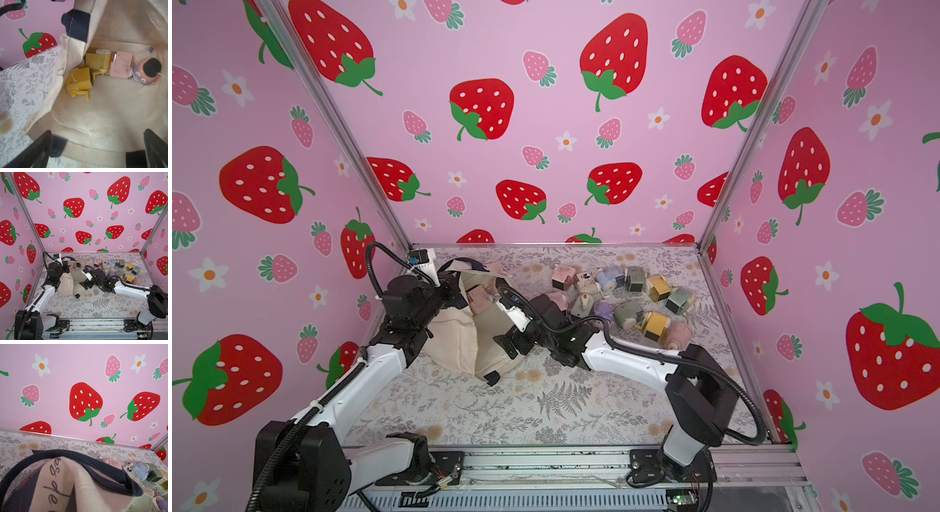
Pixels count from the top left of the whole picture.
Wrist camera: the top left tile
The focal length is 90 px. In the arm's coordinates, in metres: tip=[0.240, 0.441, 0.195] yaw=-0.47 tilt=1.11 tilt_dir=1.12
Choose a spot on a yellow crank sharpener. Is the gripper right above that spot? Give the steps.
Yellow crank sharpener: pixel (79, 81)
Spot straight below the gripper: (100, 150)
Error right in the picture: about -0.062 m
Error up in the picture: about 0.159 m
Picture right, in the arm's axes = (cos(yaw), sin(yaw)) = (cos(-0.47), sin(-0.47)) = (0.892, -0.453)
Picture up, in the arm's axes = (-sin(yaw), cos(yaw)) = (0.453, 0.892)
Move = error right * picture right + error up * picture up = -0.062 * (0.892, -0.453) + 0.159 * (0.453, 0.892) = (0.017, 0.170) m
New position = tip + move = (0.240, 0.441) + (0.017, 0.170) = (0.257, 0.611) m
Length of the move = sqrt(0.017^2 + 0.170^2) = 0.171 m
Lined up (within 0.02 m)? 0.171 >= 0.02, so no
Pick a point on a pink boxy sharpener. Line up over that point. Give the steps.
Pink boxy sharpener: pixel (121, 65)
Spot straight below the gripper: (100, 150)
Error right in the picture: about 0.065 m
Error up in the picture: about 0.197 m
Picture right, in the arm's axes = (cos(yaw), sin(yaw)) = (cos(-0.47), sin(-0.47)) = (0.892, -0.453)
Picture up, in the arm's axes = (-sin(yaw), cos(yaw)) = (0.453, 0.892)
Move = error right * picture right + error up * picture up = 0.065 * (0.892, -0.453) + 0.197 * (0.453, 0.892) = (0.147, 0.146) m
New position = tip + move = (0.240, 0.441) + (0.147, 0.146) = (0.387, 0.587) m
Length of the move = sqrt(0.147^2 + 0.146^2) = 0.207 m
Lined up before moving (within 0.02 m)? 0.207 >= 0.02, so no
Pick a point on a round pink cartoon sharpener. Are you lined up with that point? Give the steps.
Round pink cartoon sharpener: pixel (146, 71)
Spot straight below the gripper: (100, 150)
Error right in the picture: about 0.124 m
Error up in the picture: about 0.158 m
Picture right, in the arm's axes = (cos(yaw), sin(yaw)) = (cos(-0.47), sin(-0.47)) = (0.892, -0.453)
Picture up, in the arm's axes = (-sin(yaw), cos(yaw)) = (0.453, 0.892)
Move = error right * picture right + error up * picture up = 0.124 * (0.892, -0.453) + 0.158 * (0.453, 0.892) = (0.182, 0.085) m
New position = tip + move = (0.240, 0.441) + (0.182, 0.085) = (0.422, 0.526) m
Length of the move = sqrt(0.182^2 + 0.085^2) = 0.201 m
Lined up (within 0.02 m)? 0.201 >= 0.02, so no
